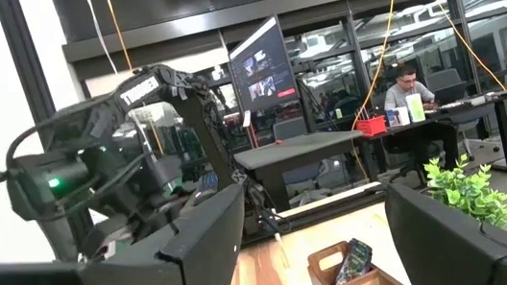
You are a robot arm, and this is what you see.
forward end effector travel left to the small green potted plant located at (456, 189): 23 cm
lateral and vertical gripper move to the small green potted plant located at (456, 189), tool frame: Right: 18 cm and down: 13 cm
